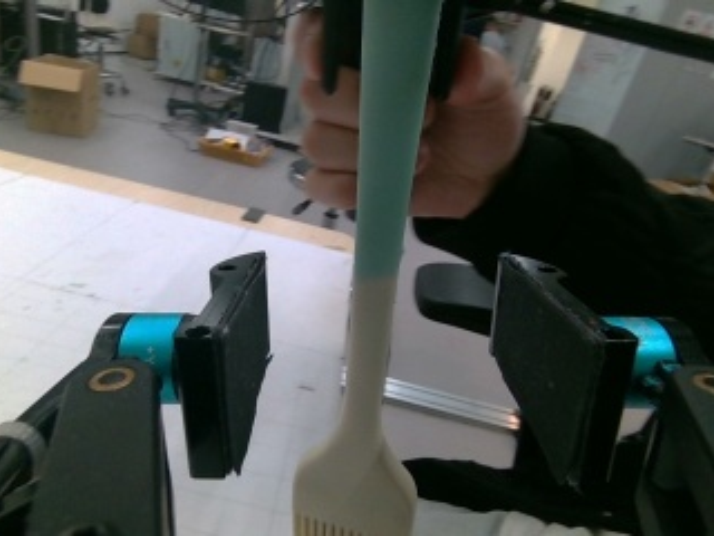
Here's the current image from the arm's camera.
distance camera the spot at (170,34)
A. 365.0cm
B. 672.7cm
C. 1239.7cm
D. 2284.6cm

A.

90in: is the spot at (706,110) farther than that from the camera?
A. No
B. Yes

B.

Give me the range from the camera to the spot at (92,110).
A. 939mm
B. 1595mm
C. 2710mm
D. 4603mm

C.

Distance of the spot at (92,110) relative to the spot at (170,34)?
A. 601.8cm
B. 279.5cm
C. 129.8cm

C.

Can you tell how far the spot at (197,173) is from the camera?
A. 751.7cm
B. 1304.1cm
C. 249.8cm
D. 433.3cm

C.

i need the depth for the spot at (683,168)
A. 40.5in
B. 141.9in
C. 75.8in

B.

